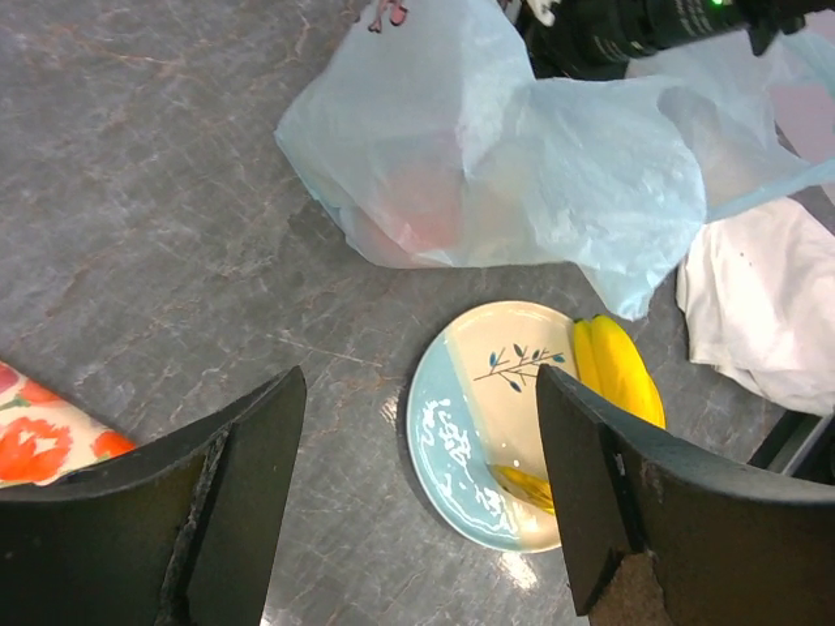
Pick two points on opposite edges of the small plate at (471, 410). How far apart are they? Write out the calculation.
Real size ≈ 19.6 cm
Edge pixels: (477, 541), (499, 302)
Apparent size = √((499 - 477)² + (541 - 302)²) = 240 px
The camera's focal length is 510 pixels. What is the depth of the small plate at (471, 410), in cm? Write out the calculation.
Depth = focal length · real size / apparent size = 510 · 19.6 / 240 = 41.6 cm
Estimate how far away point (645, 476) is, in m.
0.08
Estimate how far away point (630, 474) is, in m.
0.08
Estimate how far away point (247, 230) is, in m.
0.40
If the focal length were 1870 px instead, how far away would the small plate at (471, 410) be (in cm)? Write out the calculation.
Depth = focal length · real size / apparent size = 1870 · 19.6 / 240 = 152.7 cm
